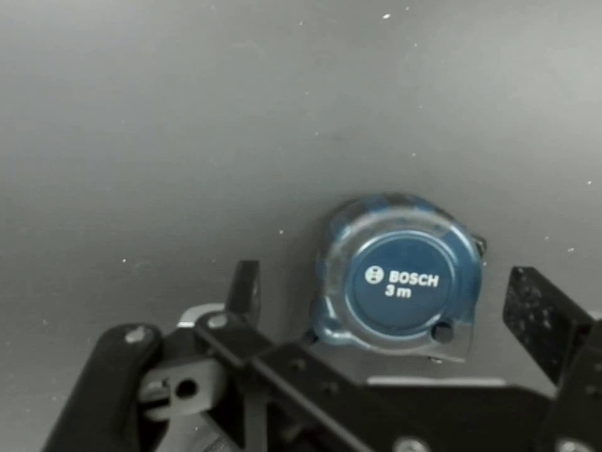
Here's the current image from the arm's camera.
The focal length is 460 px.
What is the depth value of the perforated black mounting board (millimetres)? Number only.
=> can't see any perforated black mounting board
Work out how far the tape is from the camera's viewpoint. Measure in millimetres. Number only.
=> 166
